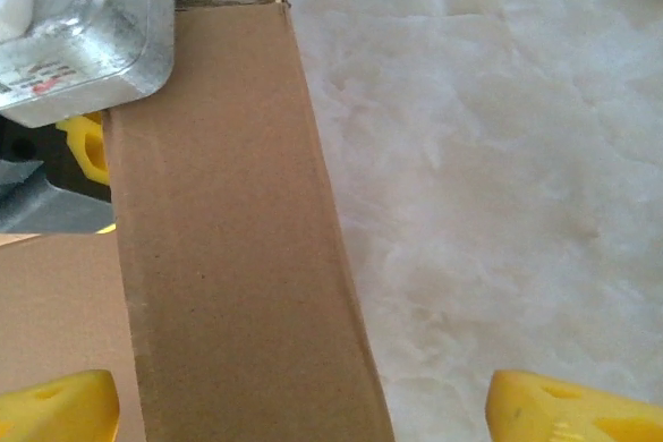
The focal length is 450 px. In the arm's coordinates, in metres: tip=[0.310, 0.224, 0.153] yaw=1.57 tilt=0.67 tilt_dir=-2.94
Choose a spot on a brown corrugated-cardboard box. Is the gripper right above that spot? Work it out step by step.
Brown corrugated-cardboard box: at (261, 394)
Going straight down, the gripper lands at: (303, 393)
Offset right in the image ≈ -0.006 m
Offset up in the image ≈ 0.002 m
Image right, in the arm's axes = (cos(yaw), sin(yaw)) = (cos(1.57), sin(1.57)) = (0.001, 1.000)
Image up, in the arm's axes = (-sin(yaw), cos(yaw)) = (-1.000, 0.001)
Move = offset right * image right + offset up * image up = -0.006 * (0.001, 1.000) + 0.002 * (-1.000, 0.001) = (-0.002, -0.006) m
New position = tip + move = (0.310, 0.224) + (-0.002, -0.006) = (0.308, 0.218) m
Distance to move = sqrt((-0.002)^2 + (-0.006)^2) = 0.006 m
Lined up (within 0.02 m)? 0.006 < 0.02, so yes
